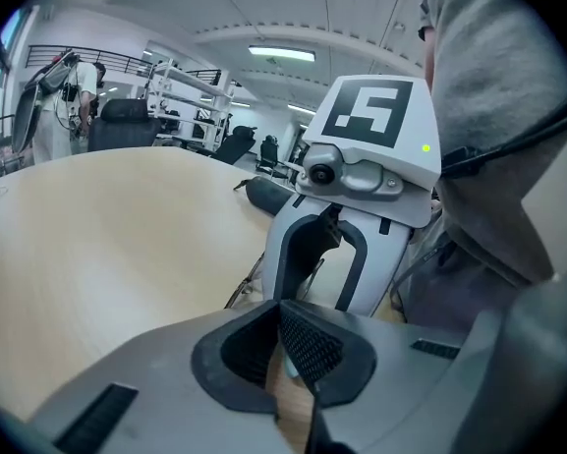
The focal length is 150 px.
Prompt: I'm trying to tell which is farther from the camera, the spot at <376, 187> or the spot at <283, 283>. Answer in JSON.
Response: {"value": "spot at <283, 283>"}

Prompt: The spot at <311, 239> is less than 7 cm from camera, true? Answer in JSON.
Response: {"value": false}

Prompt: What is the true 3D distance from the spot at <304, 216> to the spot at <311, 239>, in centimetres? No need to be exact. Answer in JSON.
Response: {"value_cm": 3}

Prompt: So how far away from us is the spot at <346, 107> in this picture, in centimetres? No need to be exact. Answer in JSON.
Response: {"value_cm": 10}

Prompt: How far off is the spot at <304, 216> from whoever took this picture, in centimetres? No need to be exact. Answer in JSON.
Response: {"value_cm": 13}

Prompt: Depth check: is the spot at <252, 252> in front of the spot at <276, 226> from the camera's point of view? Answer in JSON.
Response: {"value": false}

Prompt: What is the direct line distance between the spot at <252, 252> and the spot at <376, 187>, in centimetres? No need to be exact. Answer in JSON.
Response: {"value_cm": 16}

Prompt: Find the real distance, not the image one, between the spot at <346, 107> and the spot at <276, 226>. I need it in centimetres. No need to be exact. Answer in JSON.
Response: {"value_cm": 12}

